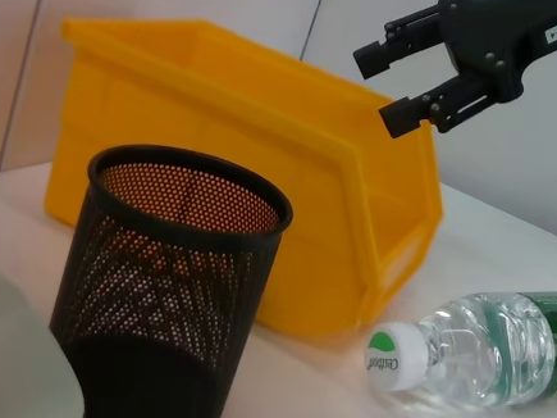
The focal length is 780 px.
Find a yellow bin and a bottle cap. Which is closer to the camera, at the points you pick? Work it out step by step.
Yellow bin: pixel (177, 83), depth ≈ 41.6 cm
Bottle cap: pixel (396, 357), depth ≈ 37.8 cm
Depths: 37.8 < 41.6
Closer: bottle cap
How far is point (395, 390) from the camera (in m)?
0.388
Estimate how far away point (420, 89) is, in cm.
83.3
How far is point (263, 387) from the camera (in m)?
0.384
